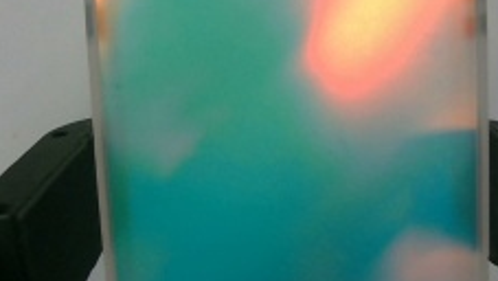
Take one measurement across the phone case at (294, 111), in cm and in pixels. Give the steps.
Real size ≈ 6.5 cm
Edge pixels: (95, 111), (485, 111)
Size in the image = 485 - 95 = 390 px
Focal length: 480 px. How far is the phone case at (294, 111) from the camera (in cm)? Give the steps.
Distance from the camera = focal length * real size / size in the image = 480 * 6.5 / 390 = 8.0 cm
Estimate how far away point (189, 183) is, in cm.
7.9
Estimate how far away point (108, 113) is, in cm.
7.8
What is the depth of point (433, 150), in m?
0.079
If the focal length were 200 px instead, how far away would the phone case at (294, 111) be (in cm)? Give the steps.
Distance from the camera = focal length * real size / size in the image = 200 * 6.5 / 390 = 3.3 cm
